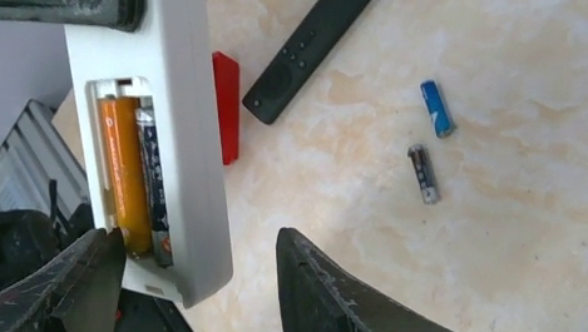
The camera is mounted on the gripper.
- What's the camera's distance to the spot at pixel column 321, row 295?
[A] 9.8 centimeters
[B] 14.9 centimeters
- A
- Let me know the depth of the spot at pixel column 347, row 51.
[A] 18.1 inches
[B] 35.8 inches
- A
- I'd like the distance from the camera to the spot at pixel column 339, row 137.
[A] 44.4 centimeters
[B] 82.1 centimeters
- A
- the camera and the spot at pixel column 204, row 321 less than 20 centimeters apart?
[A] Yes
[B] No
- B
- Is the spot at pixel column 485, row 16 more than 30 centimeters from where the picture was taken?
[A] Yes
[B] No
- A
